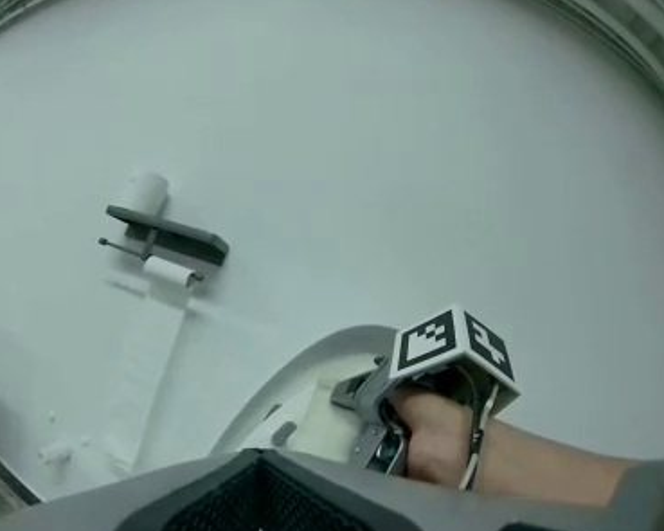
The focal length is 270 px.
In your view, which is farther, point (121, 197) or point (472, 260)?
point (472, 260)

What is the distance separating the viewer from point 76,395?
0.441 metres

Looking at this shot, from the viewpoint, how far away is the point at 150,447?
43.7 centimetres

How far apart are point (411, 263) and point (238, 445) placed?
1.555 ft

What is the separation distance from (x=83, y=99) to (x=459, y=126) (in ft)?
3.826

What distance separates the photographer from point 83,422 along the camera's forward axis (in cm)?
42.6

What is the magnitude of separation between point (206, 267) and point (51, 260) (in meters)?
0.512

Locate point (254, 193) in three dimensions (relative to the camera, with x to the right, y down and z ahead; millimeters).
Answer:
(-166, -165, 595)

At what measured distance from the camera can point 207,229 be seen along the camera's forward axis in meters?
0.568

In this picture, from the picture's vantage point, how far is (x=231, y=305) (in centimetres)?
53.4

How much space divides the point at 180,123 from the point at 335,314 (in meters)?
0.631

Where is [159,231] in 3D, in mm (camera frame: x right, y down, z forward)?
(-341, -83, 481)

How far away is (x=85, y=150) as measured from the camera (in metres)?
0.603

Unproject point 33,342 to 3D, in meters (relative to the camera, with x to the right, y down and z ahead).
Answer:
(-0.842, 0.186, 0.456)

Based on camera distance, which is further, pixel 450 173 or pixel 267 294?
pixel 450 173

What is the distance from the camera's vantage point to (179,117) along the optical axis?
2.080 ft

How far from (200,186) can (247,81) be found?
334 mm

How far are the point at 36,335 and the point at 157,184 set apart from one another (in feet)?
1.915

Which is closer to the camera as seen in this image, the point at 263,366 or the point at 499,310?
the point at 263,366

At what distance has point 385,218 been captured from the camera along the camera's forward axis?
1.985 ft

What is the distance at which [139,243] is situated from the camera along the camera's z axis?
54.6 cm
